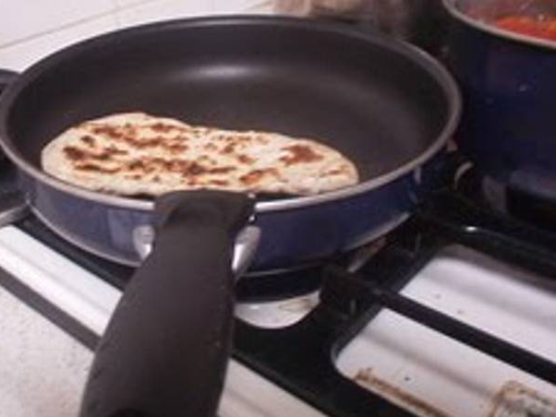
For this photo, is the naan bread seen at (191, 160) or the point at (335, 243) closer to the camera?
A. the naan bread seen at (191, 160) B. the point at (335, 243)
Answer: B. the point at (335, 243)
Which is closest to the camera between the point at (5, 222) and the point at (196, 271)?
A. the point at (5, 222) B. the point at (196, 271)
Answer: B. the point at (196, 271)
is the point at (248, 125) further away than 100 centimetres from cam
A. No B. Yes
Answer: A. No
